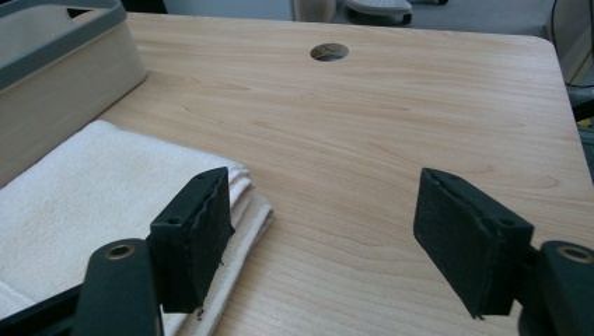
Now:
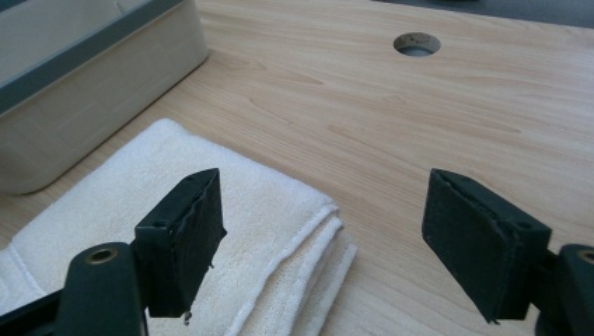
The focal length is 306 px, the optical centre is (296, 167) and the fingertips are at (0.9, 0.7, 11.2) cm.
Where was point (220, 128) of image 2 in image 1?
[157, 133]
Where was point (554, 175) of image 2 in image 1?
[433, 138]
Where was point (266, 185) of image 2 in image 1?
[187, 159]
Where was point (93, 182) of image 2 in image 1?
[28, 175]
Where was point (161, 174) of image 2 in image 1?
[94, 162]
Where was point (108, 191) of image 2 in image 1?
[43, 180]
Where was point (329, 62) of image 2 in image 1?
[255, 72]
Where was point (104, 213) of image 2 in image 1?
[39, 197]
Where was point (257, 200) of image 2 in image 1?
[179, 172]
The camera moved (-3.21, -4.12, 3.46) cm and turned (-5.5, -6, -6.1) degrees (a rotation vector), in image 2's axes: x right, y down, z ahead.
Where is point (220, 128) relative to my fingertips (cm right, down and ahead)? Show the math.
Same point in image 1: (157, 133)
Lens distortion: small
Without the rotation = (157, 133) rotated by (5.5, 6, 6.1) degrees = (198, 92)
Parallax in y = 92 - 128 = -36 px
Pixels from centre = 92 - 167 = -75 px
Depth = (focal length * move down - pixels from centre * move ahead) / parallax = (306 * (-4.12) - (-75) * 3.46) / (-36) = (-1260.72 - (-259.5)) / (-36) = -1001.22 / (-36) = 27.8 cm
Right of the camera = (x - centre x) * depth / focal length = (220 - 296) * 27.8 / 306 = -6.9 cm
Down from the camera = (y - centre y) * depth / focal length = (128 - 167) * 27.8 / 306 = -3.5 cm
Offset = (right, down, depth) - fingertips = (-6.9, -3.5, 27.8) - (0.9, 0.7, 11.2) = (-7.8, -4.2, 16.6) cm
If I closed now, would that point be between the fingertips? no
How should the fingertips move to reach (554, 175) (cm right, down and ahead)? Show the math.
Same point in image 1: (433, 138)
Lens distortion: small
Without the rotation = (433, 138) rotated by (5.5, 6, 6.1) degrees = (480, 123)
Parallax in x = 480 - 554 = -74 px
Pixels from centre = 480 - 296 = 184 px
Depth = (focal length * move right - pixels from centre * move ahead) / parallax = (306 * (-3.21) - 184 * 3.46) / (-74) = (-982.26 - 636.64) / (-74) = -1618.9 / (-74) = 21.9 cm
Right of the camera: about 18.7 cm
Down from the camera: about 0.6 cm
Offset = (right, down, depth) - fingertips = (18.7, 0.6, 21.9) - (0.9, 0.7, 11.2) = (17.8, -0.1, 10.7) cm
If I closed now, would that point be between the fingertips? no
